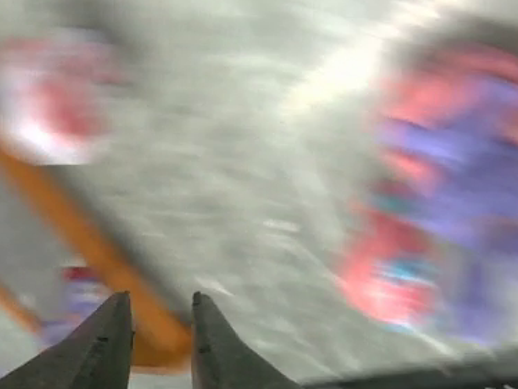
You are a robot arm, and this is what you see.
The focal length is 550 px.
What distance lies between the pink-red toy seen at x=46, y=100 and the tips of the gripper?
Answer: 116 millimeters
